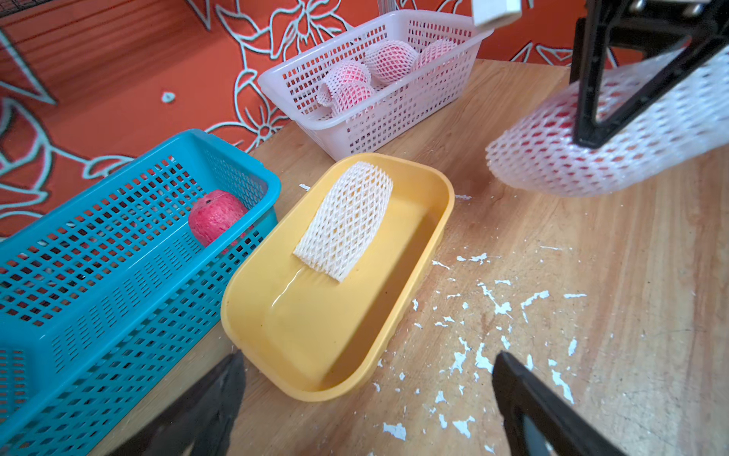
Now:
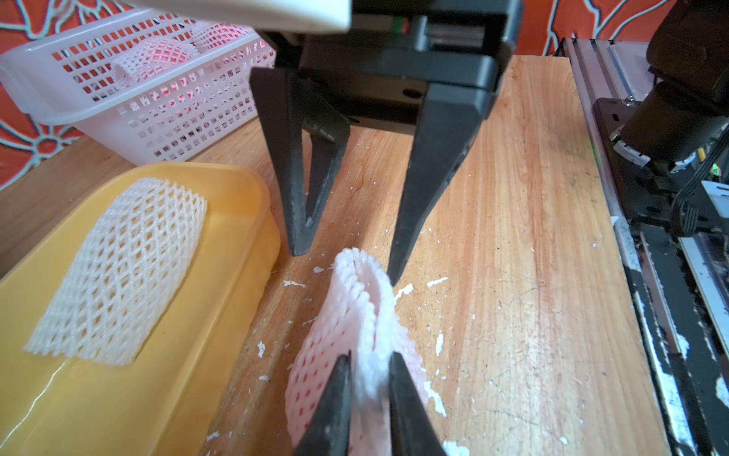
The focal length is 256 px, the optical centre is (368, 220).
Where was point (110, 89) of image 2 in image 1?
[309, 96]
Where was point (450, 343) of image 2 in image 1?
[583, 349]
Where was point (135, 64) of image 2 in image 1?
[334, 82]
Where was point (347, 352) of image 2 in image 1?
moved
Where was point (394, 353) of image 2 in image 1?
moved
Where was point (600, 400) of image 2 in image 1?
out of view
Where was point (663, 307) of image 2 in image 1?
out of view
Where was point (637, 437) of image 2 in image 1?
out of view
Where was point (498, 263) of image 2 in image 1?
[646, 296]
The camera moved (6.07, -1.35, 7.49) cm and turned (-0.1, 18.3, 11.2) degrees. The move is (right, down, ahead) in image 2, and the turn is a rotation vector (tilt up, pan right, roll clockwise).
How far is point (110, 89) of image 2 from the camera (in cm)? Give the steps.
Match in image 1: (309, 96)
Lens distortion: small, but non-square pixels can throw off triangulation
Depth by eye ≈ 38.0 cm
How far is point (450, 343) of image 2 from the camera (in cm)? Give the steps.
Match in image 1: (583, 349)
Lens distortion: small, but non-square pixels can throw off triangulation
Depth by eye ≈ 19.2 cm
